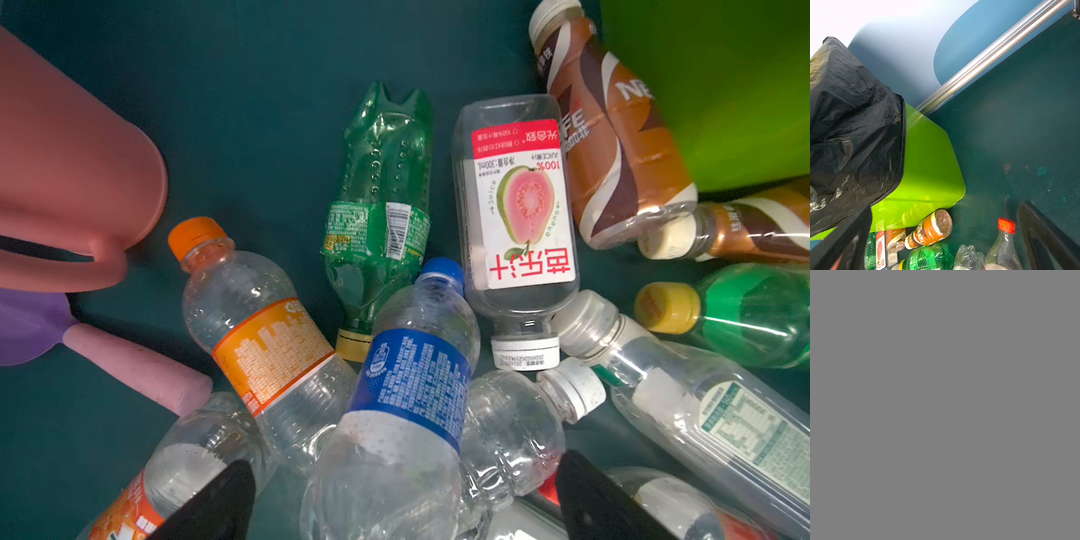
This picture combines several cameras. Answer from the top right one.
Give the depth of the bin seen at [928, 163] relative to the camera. Approximately 0.329 m.
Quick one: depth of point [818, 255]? Maybe 0.064 m.
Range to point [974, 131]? Approximately 0.458 m.
